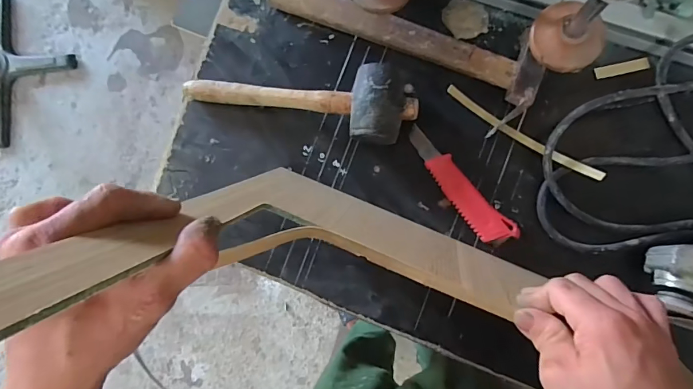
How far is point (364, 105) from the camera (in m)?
0.449
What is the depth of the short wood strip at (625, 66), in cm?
47.1
